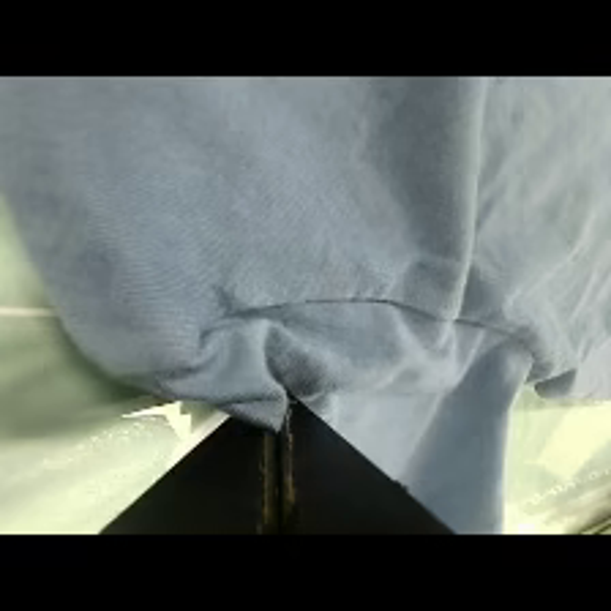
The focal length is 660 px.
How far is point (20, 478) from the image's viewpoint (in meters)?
0.140
